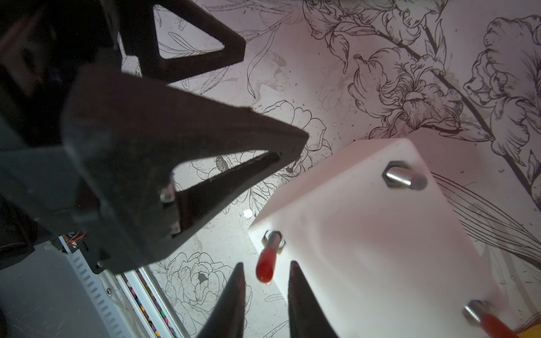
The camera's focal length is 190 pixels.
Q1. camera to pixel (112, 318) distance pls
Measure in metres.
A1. around 0.309 metres

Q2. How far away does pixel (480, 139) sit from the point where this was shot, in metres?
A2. around 0.181 metres

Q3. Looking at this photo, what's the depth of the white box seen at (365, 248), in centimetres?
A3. around 10.8 centimetres

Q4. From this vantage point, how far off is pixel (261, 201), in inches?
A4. around 9.2 inches

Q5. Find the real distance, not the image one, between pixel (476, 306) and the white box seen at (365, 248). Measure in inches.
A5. around 2.2 inches

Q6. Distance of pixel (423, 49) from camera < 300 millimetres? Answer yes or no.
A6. yes

